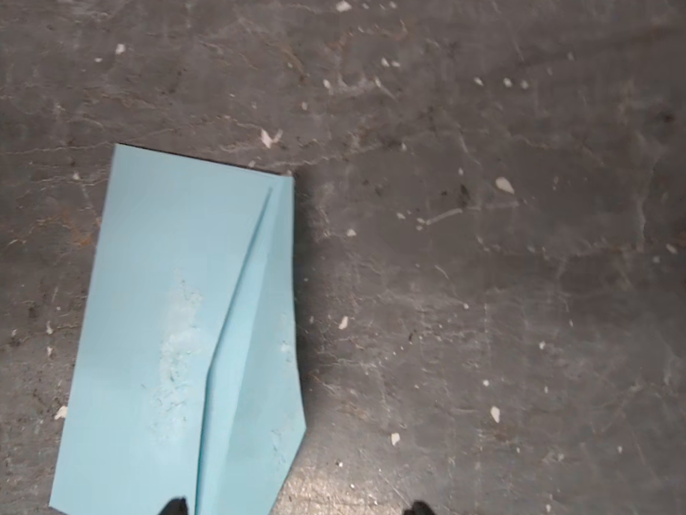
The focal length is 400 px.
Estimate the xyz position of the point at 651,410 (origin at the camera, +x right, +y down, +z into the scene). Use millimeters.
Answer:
(139, 66, 197)

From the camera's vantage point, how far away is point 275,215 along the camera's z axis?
223 millimetres

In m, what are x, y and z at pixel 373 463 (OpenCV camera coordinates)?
(0.015, 0.102, 0.210)

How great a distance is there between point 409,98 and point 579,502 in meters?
0.202

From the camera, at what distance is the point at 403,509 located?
0.206 meters

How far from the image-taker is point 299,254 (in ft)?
0.727

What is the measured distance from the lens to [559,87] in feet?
0.694

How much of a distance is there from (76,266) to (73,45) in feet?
0.434

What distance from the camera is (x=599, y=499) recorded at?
0.646ft

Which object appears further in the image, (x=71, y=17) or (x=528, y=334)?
(x=71, y=17)

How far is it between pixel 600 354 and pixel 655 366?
0.022m

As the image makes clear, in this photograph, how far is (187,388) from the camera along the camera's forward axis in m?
0.221

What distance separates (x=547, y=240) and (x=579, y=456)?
0.097 meters

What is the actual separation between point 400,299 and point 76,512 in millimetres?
237

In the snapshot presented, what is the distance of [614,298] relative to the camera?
20.2 centimetres

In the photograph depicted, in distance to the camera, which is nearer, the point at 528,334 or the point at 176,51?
the point at 528,334

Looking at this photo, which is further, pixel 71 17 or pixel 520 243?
pixel 71 17

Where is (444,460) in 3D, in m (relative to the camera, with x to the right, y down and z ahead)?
(0.050, 0.097, 0.206)

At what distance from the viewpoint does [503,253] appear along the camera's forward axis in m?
0.209

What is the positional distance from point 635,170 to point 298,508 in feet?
0.751

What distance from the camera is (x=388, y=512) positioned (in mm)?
207
